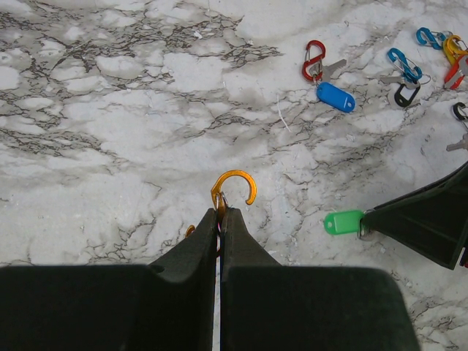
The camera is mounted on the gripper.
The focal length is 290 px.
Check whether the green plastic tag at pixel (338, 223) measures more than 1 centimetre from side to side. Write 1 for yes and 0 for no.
1
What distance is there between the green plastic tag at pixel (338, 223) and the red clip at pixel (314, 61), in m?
roughly 0.176 metres
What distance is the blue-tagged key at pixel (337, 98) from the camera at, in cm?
31.2 centimetres from the camera.
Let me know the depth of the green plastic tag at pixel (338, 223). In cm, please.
28.6 centimetres from the camera.
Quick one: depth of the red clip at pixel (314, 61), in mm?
I'd estimate 313 millimetres.
